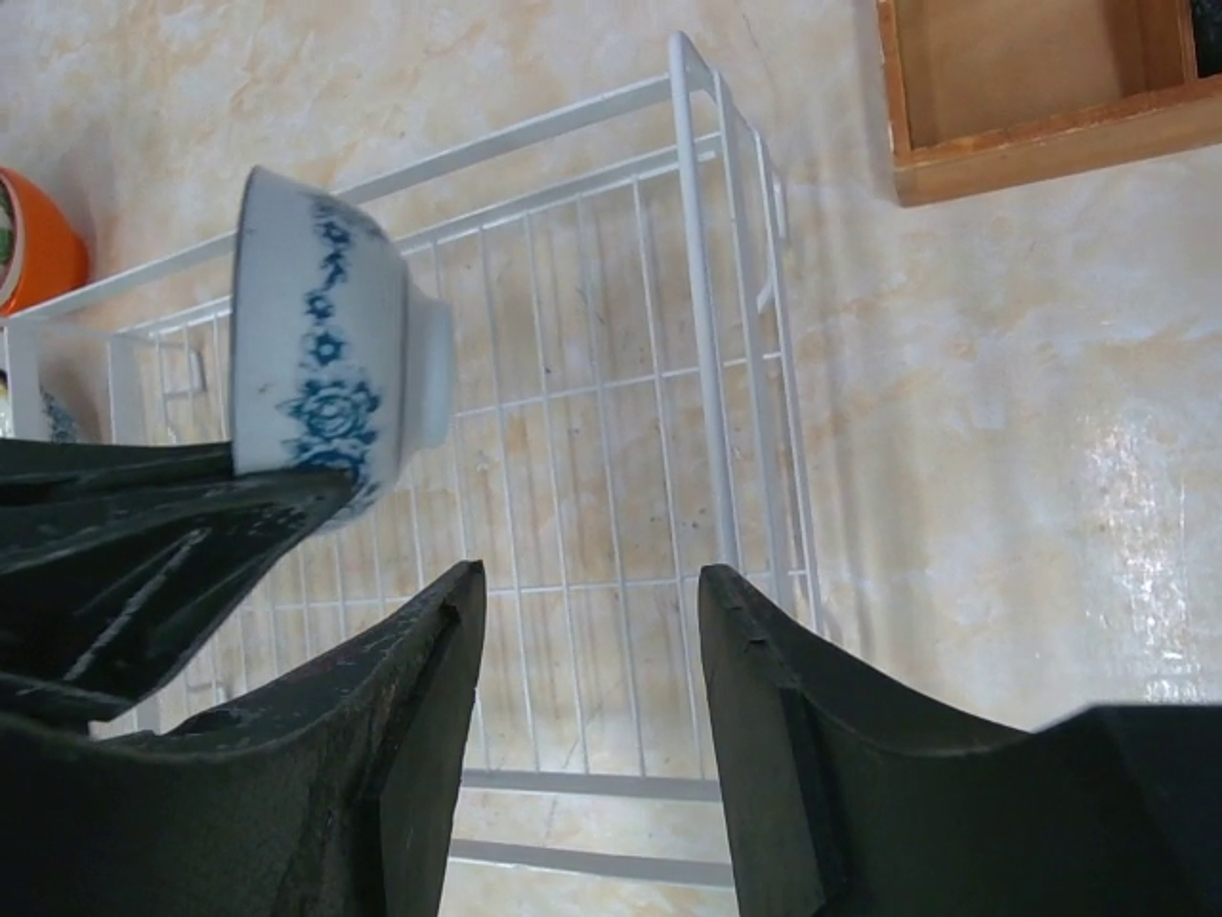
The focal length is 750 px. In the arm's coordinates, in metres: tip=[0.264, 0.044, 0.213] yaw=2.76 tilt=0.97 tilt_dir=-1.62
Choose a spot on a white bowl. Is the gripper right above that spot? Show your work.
White bowl: pixel (340, 383)
Where the gripper would land: (795, 518)
Offset right in the image ≈ -0.080 m
Offset up in the image ≈ 0.042 m
Image right, in the arm's axes = (cos(yaw), sin(yaw)) = (cos(2.76), sin(2.76)) = (-0.928, 0.372)
Image up, in the arm's axes = (-sin(yaw), cos(yaw)) = (-0.372, -0.928)
Move = offset right × image right + offset up × image up = -0.080 × (-0.928, 0.372) + 0.042 × (-0.372, -0.928) = (0.059, -0.069) m
Target = tip + move = (0.264, 0.044) + (0.059, -0.069) = (0.323, -0.025) m
Length of the move = √(0.059² + (-0.069)²) = 0.091 m
Lined up (within 0.02 m)? 0.091 ≥ 0.02, so no
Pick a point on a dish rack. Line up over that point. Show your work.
Dish rack: pixel (621, 453)
Where the gripper would land: (795, 518)
Offset right in the image ≈ -0.085 m
Offset up in the image ≈ 0.030 m
Image right, in the arm's axes = (cos(yaw), sin(yaw)) = (cos(2.76), sin(2.76)) = (-0.928, 0.372)
Image up, in the arm's axes = (-sin(yaw), cos(yaw)) = (-0.372, -0.928)
Move = offset right × image right + offset up × image up = -0.085 × (-0.928, 0.372) + 0.030 × (-0.372, -0.928) = (0.068, -0.059) m
Target = tip + move = (0.264, 0.044) + (0.068, -0.059) = (0.332, -0.015) m
Length of the move = √(0.068² + (-0.059)²) = 0.090 m
Lined up already (within 0.02 m)? 0.090 ≥ 0.02, so no
